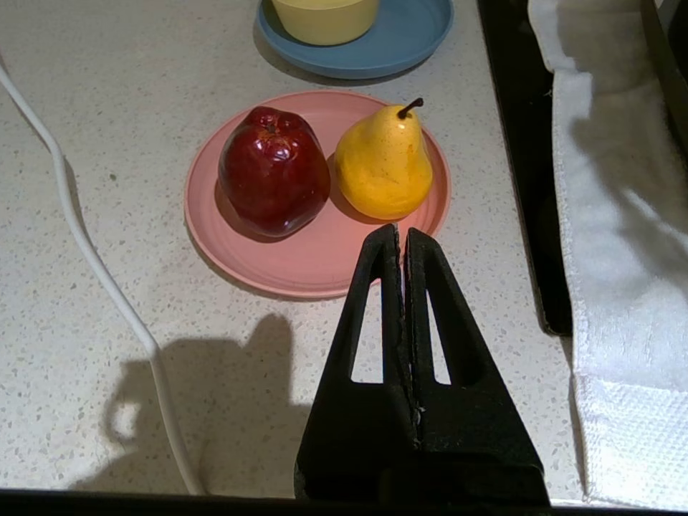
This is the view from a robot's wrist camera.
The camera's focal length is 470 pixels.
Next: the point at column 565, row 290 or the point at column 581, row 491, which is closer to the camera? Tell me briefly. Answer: The point at column 581, row 491, by the look of it.
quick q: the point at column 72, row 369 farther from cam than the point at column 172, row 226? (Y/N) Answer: N
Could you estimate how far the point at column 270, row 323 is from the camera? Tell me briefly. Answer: The camera is 32.2 centimeters from the point at column 270, row 323.
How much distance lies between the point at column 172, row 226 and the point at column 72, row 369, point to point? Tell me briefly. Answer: Estimated: 12.4 centimeters.
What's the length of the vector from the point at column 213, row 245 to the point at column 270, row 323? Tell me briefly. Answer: Estimated: 7.1 centimeters.
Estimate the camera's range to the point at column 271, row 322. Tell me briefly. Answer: 32.2 centimeters, roughly.
